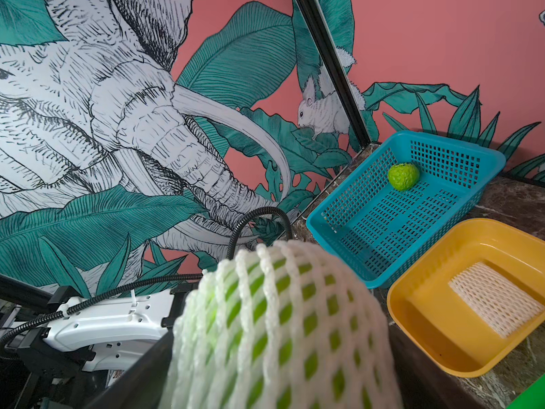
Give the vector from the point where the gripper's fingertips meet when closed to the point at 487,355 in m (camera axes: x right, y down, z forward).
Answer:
(0.333, 0.167, 0.248)

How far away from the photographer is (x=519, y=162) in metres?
0.467

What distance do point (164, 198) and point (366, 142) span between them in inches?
28.02

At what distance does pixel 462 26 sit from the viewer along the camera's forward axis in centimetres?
39.9

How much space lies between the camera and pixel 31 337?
12.51 inches

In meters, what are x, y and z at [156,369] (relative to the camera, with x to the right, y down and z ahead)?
(-0.036, 0.048, 0.071)

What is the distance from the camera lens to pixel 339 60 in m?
0.693

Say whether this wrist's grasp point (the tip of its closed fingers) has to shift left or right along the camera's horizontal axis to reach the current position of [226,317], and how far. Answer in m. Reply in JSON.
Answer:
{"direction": "left", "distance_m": 0.017}

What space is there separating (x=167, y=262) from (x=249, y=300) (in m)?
0.754

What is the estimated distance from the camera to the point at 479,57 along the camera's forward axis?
0.408m

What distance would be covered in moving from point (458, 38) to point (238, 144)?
1.730ft

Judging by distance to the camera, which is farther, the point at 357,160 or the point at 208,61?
the point at 357,160

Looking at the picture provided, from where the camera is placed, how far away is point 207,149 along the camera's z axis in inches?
25.78

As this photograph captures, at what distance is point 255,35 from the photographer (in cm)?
60.3

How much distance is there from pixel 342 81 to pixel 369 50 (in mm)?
141

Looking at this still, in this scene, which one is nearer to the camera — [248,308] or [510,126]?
[248,308]

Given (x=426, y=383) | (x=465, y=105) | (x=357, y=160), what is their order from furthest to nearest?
(x=357, y=160), (x=465, y=105), (x=426, y=383)

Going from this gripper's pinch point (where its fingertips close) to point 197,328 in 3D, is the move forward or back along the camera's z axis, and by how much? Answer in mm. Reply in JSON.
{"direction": "back", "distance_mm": 24}

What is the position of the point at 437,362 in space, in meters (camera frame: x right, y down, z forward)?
(0.248, 0.221, 0.331)

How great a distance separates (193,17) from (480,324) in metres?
0.804

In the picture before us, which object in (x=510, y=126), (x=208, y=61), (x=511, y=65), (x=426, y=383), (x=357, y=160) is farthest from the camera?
(x=357, y=160)

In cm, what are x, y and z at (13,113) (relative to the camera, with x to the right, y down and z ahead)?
(-51.8, -17.0, 47.8)

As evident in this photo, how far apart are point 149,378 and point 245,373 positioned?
3.3 cm

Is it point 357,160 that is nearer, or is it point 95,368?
point 95,368

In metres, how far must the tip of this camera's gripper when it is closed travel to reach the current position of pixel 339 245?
0.536

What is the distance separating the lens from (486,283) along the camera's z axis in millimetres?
374

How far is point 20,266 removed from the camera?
0.582 metres
